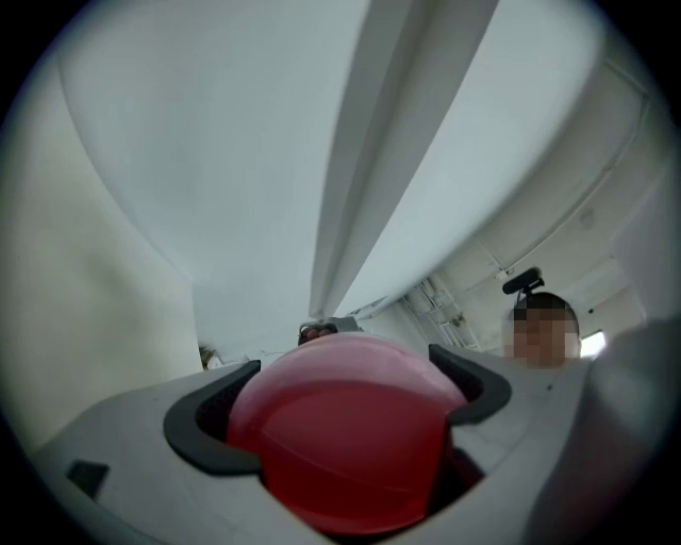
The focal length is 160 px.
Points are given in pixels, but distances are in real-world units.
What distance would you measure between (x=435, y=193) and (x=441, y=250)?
0.99 meters

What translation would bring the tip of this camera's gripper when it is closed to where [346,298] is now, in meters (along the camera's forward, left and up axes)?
(1.030, -0.011, -0.138)

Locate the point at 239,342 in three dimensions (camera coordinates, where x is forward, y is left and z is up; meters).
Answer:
(1.479, 1.120, -0.760)

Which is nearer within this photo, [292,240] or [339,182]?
[339,182]

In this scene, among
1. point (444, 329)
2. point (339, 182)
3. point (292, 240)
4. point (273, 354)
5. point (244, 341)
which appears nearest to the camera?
point (339, 182)

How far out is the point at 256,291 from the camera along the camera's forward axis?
0.85m

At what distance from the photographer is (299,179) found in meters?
0.44

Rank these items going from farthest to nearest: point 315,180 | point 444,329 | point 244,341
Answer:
point 444,329 > point 244,341 > point 315,180

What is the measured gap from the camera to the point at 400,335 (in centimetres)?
280.8

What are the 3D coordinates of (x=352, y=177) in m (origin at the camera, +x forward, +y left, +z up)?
(0.523, -0.032, 0.339)

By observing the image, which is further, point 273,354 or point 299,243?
point 273,354

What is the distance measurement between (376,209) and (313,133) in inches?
12.90

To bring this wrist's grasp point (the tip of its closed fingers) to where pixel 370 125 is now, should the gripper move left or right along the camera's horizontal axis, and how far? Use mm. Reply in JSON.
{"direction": "right", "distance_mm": 72}

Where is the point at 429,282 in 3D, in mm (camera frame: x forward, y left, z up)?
(2460, -1410, -175)

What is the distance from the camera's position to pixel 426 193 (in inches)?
18.65

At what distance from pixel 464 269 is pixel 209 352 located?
3.09 meters

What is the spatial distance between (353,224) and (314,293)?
741mm

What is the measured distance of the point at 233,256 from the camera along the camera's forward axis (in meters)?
0.55

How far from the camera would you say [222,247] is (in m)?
0.49

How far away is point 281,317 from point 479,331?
2.66 m

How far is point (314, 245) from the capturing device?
0.77m

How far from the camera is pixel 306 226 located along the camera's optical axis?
2.075 feet

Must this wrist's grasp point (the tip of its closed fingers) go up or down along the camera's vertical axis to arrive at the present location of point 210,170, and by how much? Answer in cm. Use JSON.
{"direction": "up", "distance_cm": 30.0}

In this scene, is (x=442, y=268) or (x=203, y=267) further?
(x=442, y=268)

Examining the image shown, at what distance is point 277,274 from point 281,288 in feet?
0.61

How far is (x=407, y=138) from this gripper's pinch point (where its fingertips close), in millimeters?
513

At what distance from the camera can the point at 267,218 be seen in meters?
0.50
